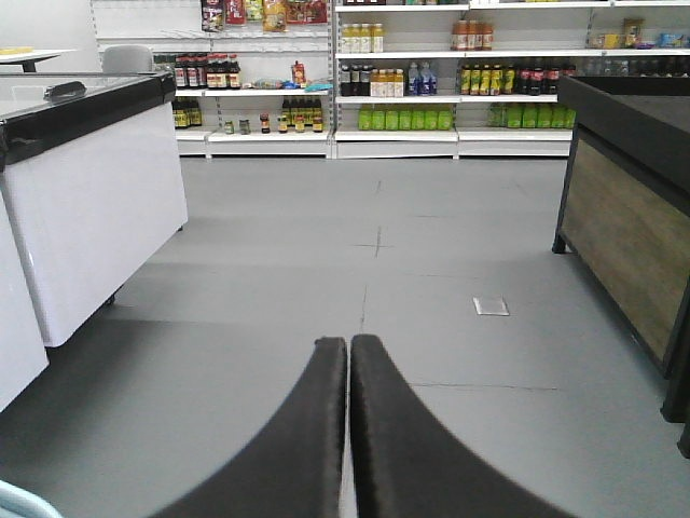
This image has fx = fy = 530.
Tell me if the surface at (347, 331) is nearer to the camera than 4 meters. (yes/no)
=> yes
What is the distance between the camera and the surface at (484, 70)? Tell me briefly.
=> 3.80 meters.
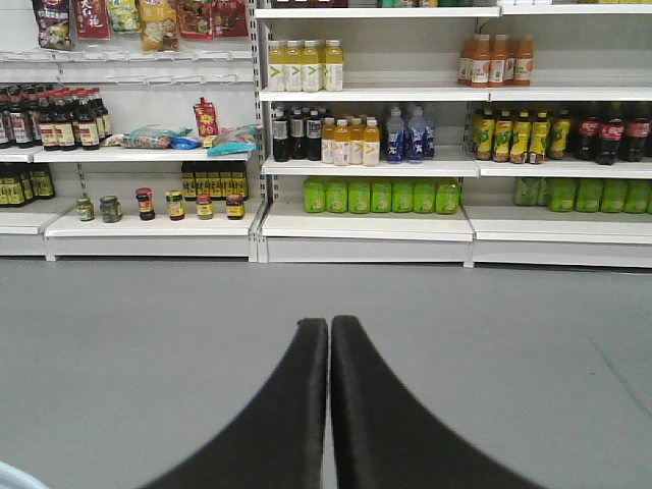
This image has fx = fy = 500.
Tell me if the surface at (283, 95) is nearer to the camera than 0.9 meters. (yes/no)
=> no
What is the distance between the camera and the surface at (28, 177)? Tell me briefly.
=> 2.42 meters.
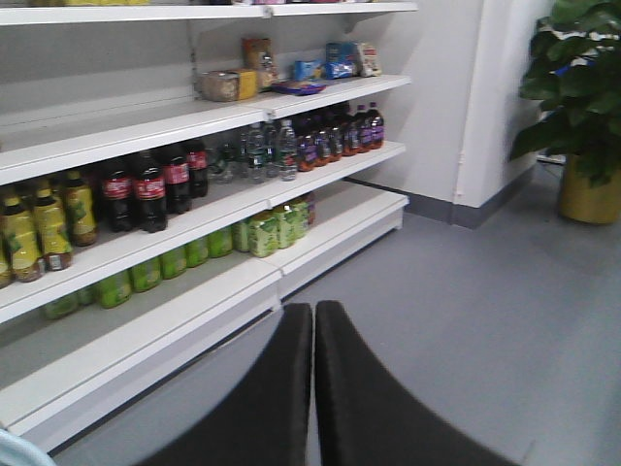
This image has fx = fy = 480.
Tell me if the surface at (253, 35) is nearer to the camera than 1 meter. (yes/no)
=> no
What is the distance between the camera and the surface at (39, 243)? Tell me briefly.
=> 1.18 meters.
